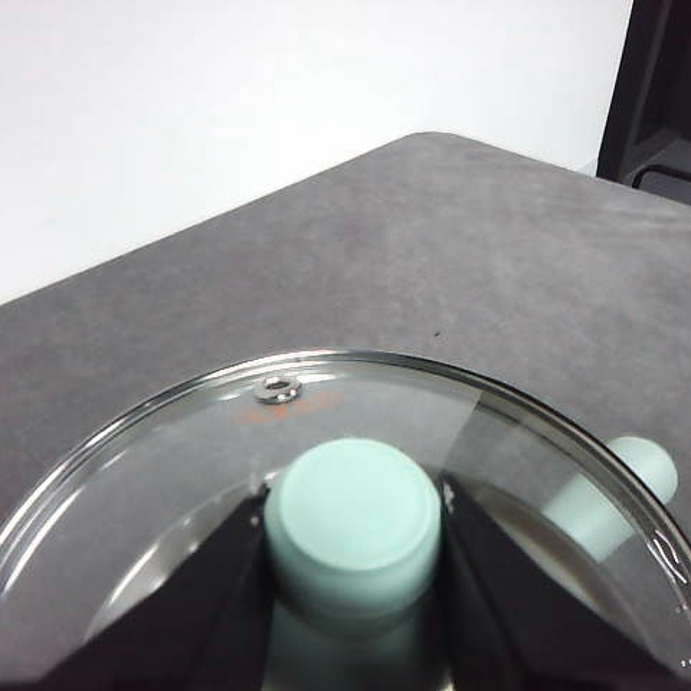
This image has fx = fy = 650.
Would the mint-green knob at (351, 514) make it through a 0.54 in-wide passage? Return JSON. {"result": false}
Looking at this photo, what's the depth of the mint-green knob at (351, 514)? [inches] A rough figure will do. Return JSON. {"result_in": 4}
